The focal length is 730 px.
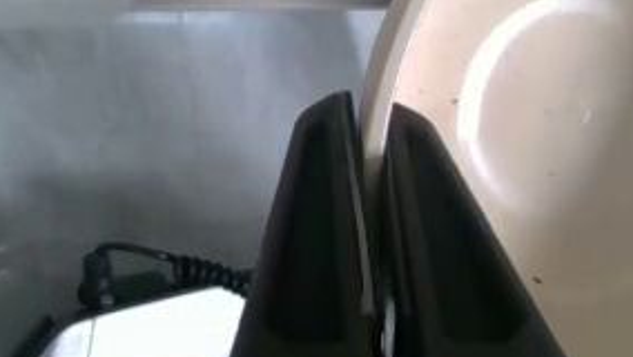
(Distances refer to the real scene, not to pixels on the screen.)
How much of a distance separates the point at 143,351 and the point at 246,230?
34.0cm

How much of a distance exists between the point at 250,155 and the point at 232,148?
2.7cm

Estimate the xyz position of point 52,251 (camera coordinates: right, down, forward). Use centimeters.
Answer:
(-29.6, 8.0, 80.7)

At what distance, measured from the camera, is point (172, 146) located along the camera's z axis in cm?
89.3

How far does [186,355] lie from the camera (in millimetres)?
627

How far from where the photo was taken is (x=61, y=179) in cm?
81.9

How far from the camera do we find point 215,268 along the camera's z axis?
2.105 feet

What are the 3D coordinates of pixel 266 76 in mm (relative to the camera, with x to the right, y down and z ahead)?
(-69, -138, 973)

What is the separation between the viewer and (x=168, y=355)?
619 millimetres

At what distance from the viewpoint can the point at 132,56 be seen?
876 millimetres

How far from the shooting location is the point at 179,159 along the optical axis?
897 millimetres

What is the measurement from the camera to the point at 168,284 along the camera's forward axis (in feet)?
2.102

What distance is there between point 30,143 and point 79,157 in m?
0.056

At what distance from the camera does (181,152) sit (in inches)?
35.43

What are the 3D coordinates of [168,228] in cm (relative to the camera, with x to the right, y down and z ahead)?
(-18.1, 6.0, 88.1)
